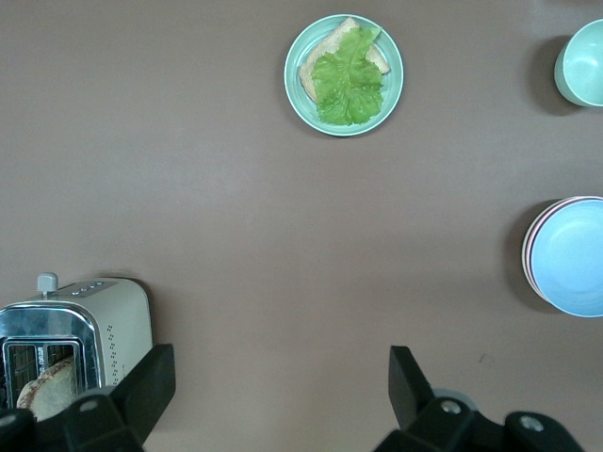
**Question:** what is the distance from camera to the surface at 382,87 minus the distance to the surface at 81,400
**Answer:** About 503 mm.

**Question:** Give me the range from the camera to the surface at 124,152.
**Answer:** About 633 mm.

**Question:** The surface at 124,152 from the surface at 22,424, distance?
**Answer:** About 616 mm.

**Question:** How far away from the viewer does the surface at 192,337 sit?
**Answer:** About 659 mm.

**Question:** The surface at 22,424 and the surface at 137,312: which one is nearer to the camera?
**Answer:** The surface at 22,424.

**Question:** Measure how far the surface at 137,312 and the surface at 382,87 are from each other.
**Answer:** About 552 mm.

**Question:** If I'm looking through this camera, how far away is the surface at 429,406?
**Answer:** About 107 mm.

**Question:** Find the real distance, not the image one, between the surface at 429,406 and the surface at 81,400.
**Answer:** About 102 mm.

